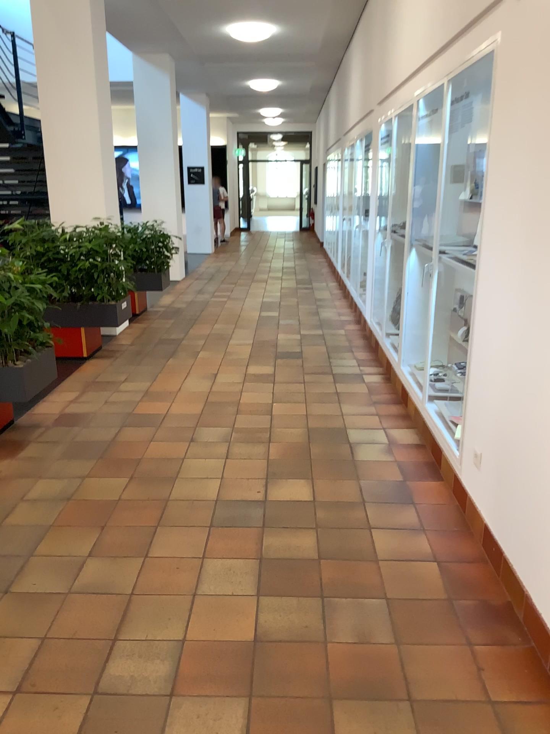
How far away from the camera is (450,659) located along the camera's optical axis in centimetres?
209

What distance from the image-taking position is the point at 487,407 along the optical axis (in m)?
2.61

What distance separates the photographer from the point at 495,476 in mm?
2559

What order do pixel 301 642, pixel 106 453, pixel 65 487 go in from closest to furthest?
pixel 301 642, pixel 65 487, pixel 106 453

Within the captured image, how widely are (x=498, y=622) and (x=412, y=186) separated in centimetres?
322

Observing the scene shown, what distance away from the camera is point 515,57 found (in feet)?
7.52

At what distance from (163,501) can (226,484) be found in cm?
37

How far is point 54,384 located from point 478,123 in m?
3.61

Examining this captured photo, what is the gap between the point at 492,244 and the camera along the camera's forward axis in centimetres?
252

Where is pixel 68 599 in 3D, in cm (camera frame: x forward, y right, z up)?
(238, -80, -94)

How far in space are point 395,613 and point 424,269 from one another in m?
2.86

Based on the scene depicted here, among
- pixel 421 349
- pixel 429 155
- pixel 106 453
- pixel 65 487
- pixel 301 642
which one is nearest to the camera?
pixel 301 642

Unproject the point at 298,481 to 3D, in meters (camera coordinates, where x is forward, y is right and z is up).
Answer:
(3.34, 0.13, -0.67)

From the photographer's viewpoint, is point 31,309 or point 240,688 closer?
point 240,688

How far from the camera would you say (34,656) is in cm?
209

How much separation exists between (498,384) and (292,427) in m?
1.76

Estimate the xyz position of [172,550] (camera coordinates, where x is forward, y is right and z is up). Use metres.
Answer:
(2.70, -0.45, -0.85)

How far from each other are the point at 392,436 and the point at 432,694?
81.3 inches

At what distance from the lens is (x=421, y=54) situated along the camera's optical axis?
3824mm

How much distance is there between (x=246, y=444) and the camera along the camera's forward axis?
3.81 metres

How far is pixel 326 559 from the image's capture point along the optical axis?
2.65m

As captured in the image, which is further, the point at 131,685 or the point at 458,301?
the point at 458,301
